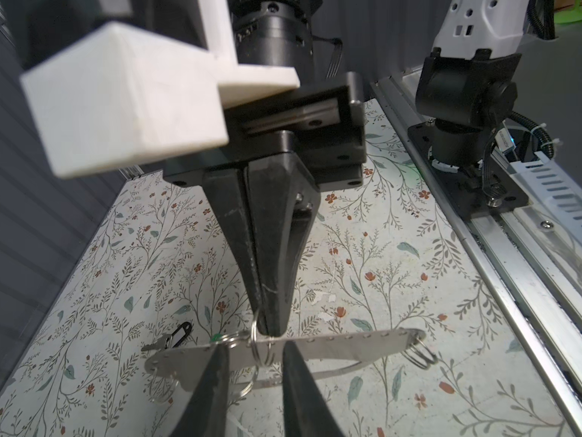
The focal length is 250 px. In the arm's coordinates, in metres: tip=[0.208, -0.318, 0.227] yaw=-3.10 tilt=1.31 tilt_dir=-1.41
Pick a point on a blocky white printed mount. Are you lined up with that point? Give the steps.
Blocky white printed mount: pixel (126, 99)
Spot straight below the gripper: below the picture
Offset right in the picture ≈ 0.014 m
Offset up in the picture ≈ 0.010 m
Picture right, in the arm's axes = (cos(yaw), sin(yaw)) = (cos(-3.10), sin(-3.10)) = (-0.999, -0.042)
Picture up, in the arm's axes = (-sin(yaw), cos(yaw)) = (0.042, -0.999)
Move = offset right × picture right + offset up × picture up = 0.014 × (-0.999, -0.042) + 0.010 × (0.042, -0.999) = (-0.014, -0.011) m
Goal = tip + move = (0.208, -0.318) + (-0.014, -0.011) = (0.194, -0.329) m
Length of the move = √((-0.014)² + (-0.011)²) = 0.018 m
Lined up (within 0.02 m)? 0.018 < 0.02, so yes
